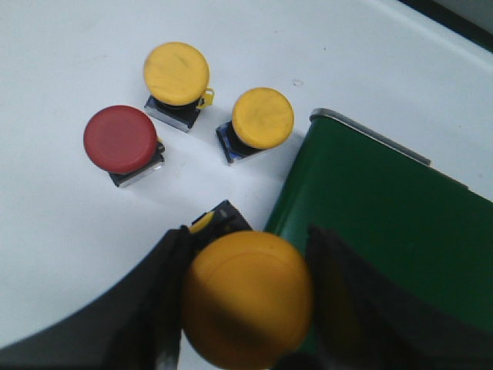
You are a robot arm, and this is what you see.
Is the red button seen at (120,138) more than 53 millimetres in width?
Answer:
No
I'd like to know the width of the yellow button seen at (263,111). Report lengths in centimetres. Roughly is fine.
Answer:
My estimate is 4 centimetres.
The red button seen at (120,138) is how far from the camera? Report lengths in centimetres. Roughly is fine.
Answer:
The depth is 21 centimetres.
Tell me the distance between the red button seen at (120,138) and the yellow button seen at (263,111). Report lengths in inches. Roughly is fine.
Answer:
Straight line: 3 inches.
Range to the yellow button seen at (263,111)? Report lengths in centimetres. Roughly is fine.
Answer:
Around 22 centimetres.
